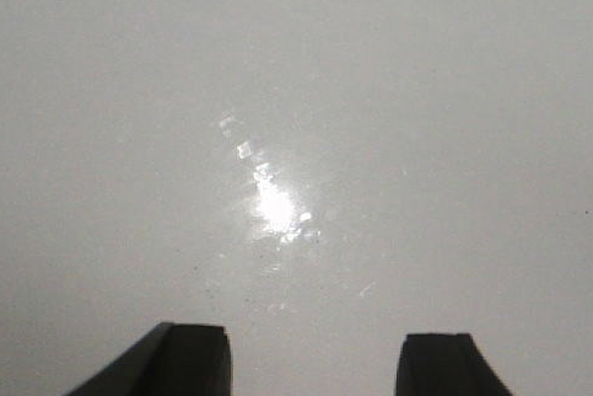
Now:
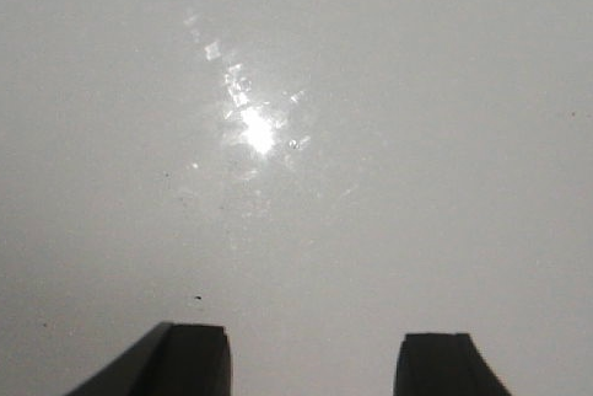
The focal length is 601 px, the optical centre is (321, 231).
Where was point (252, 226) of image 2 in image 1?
[275, 317]
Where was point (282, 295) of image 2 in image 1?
[303, 386]
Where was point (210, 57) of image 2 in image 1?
[242, 155]
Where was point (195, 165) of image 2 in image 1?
[222, 255]
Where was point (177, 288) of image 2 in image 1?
hidden
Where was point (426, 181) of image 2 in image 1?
[443, 275]
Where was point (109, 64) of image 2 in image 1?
[147, 162]
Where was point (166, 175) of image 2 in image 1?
[195, 266]
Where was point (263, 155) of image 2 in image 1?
[287, 248]
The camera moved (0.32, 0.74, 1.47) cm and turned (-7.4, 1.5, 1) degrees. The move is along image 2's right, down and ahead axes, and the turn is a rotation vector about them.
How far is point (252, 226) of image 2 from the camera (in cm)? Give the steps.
In image 1: (275, 317)
Lens distortion: small
With the camera's turn undone = (275, 317) rotated by (7.4, -1.5, -1) degrees = (260, 240)
Parallax in y = 240 - 226 = 14 px
Pixels from centre = 240 - 231 = 9 px
Depth = (focal length * move down - pixels from centre * move ahead) / parallax = (601 * 0.74 - 9 * 1.47) / 14 = (444.74 - 13.23) / 14 = 431.51 / 14 = 30.8 cm
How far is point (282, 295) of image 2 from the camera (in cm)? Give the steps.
In image 1: (303, 386)
Lens distortion: small
With the camera's turn undone = (303, 386) rotated by (7.4, -1.5, -1) degrees = (290, 306)
Parallax in y = 306 - 295 = 11 px
Pixels from centre = 306 - 231 = 75 px
Depth = (focal length * move down - pixels from centre * move ahead) / parallax = (601 * 0.74 - 75 * 1.47) / 11 = (444.74 - 110.25) / 11 = 334.49 / 11 = 30.4 cm
